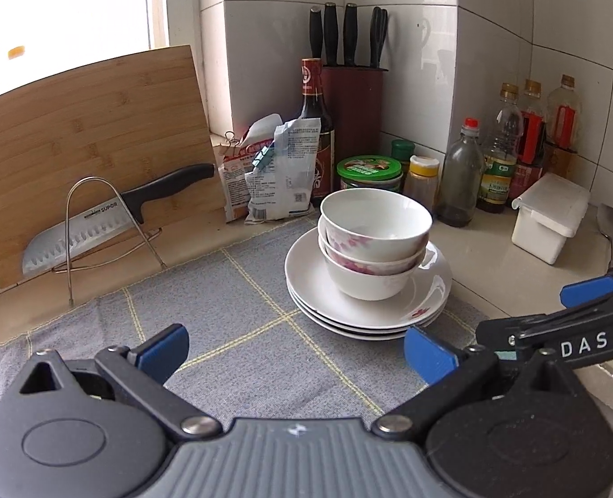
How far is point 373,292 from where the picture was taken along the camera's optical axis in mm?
310

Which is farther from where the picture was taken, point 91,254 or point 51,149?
point 91,254

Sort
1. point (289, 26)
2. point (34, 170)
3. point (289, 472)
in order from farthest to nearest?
1. point (289, 26)
2. point (34, 170)
3. point (289, 472)

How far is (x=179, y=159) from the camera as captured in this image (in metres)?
0.413

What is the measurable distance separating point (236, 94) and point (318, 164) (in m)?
0.180

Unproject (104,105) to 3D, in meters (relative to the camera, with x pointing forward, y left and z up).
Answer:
(0.345, 0.262, 0.188)

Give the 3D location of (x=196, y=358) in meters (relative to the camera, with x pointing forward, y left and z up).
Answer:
(0.303, 0.108, -0.108)

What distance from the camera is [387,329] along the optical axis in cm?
28.0

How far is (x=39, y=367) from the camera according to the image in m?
0.065

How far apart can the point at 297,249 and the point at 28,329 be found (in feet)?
1.219

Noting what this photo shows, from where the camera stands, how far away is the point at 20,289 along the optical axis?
1.221 ft

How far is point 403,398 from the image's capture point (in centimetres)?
26.5

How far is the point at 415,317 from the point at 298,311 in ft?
0.416

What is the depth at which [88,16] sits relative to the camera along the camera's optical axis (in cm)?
40.0

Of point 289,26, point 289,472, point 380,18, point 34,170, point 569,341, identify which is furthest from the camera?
point 289,26

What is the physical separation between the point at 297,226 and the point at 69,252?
0.328 metres

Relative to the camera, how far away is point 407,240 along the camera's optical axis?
276 millimetres

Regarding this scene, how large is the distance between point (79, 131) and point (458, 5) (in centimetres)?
55.7

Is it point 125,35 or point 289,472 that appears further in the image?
point 125,35

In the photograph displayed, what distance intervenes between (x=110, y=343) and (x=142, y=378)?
0.292 meters

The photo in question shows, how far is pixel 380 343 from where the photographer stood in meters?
0.318

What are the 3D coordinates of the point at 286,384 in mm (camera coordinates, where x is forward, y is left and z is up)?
(280, 17, -121)

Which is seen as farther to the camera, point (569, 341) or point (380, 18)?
point (380, 18)
